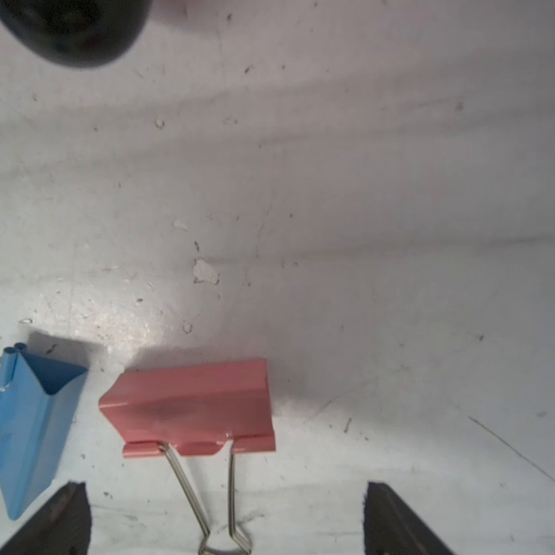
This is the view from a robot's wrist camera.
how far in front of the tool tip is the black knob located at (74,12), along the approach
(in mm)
15 mm.
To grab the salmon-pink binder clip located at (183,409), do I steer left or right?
Left.
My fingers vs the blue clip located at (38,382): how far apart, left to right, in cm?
Left 5.9 cm.
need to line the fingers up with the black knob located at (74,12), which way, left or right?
Left.
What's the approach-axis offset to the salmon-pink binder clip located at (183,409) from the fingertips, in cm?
2.1 cm.
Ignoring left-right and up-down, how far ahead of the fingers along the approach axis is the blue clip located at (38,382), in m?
0.027 m.
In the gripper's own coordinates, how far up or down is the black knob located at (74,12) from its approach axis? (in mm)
Up 101 mm.
